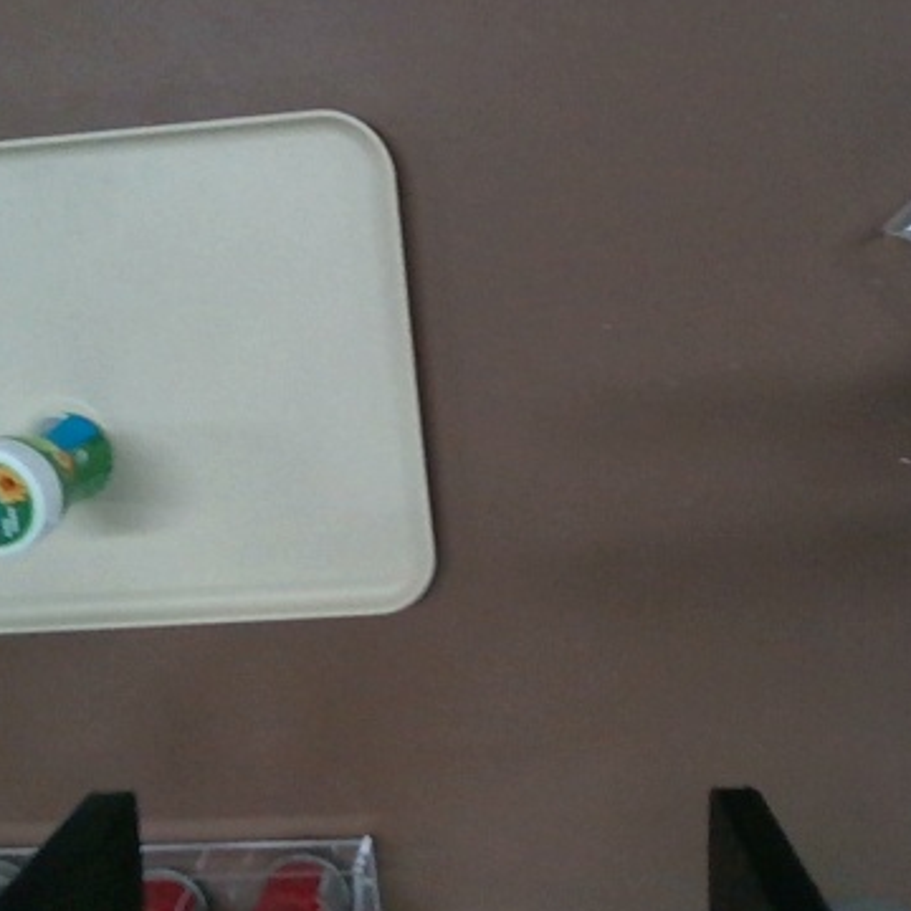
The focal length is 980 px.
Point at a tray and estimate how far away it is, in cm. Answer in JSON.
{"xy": [226, 284], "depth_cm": 50.6}
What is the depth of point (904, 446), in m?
0.515
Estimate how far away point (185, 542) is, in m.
0.548
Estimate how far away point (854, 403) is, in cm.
51.1
